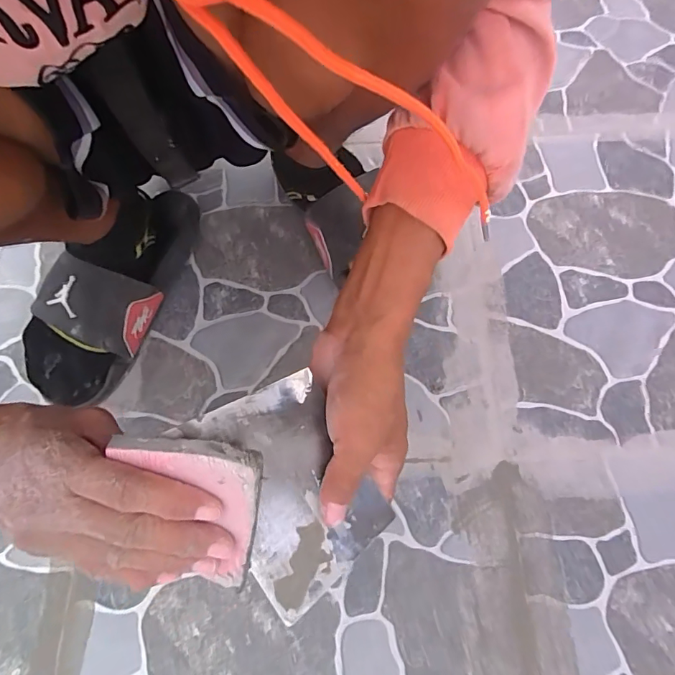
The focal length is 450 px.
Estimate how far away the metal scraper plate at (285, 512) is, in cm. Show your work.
Edges: (227, 403), (339, 585)
True span ≈ 12.9 cm
Apparent span = sqrt((339 - 227)^2 + (585 - 403)^2) = 214 px
Distance = focal length * true span / apparent span = 450 * 12.9 / 214 = 27.1 cm
